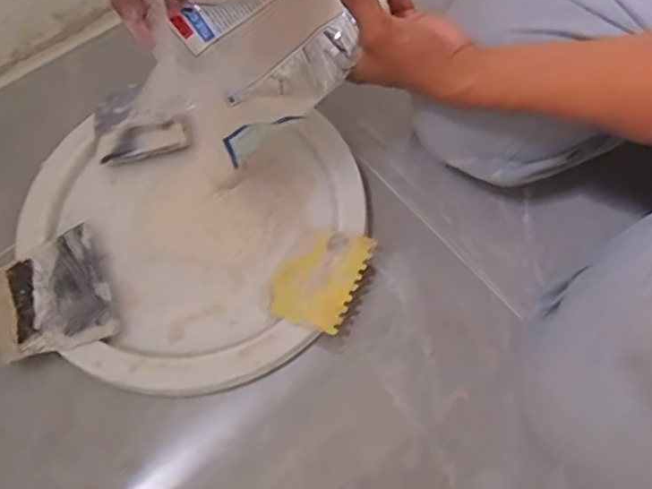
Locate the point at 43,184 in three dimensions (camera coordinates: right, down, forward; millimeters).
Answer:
(-261, -56, 596)

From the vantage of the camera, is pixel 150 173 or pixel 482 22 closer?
pixel 482 22

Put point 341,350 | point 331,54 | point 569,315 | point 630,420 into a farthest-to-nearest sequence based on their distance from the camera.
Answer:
point 341,350 → point 331,54 → point 569,315 → point 630,420

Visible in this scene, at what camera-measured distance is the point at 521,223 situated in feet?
1.827

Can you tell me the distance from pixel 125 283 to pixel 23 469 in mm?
162

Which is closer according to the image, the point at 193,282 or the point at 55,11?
the point at 193,282

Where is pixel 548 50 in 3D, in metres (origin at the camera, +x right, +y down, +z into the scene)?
(0.143, -0.125, 0.406)

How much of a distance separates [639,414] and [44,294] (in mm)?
455

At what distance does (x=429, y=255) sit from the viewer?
55.4 centimetres

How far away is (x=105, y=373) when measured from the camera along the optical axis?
1.672 feet

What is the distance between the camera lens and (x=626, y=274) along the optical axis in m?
0.394

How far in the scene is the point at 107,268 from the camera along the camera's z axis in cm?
55.5

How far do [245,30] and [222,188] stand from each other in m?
0.153

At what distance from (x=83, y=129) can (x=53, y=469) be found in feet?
1.005

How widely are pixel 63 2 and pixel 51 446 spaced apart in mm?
429

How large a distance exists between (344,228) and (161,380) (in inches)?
7.53

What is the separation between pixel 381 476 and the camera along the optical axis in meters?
0.480

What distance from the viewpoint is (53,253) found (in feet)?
1.831

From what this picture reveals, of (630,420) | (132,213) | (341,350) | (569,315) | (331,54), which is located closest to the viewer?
(630,420)

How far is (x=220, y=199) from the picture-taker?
541mm

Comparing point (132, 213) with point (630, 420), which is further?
point (132, 213)

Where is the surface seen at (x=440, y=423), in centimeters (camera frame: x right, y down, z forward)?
(8.8, 13.7, 49.2)

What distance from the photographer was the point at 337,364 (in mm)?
519
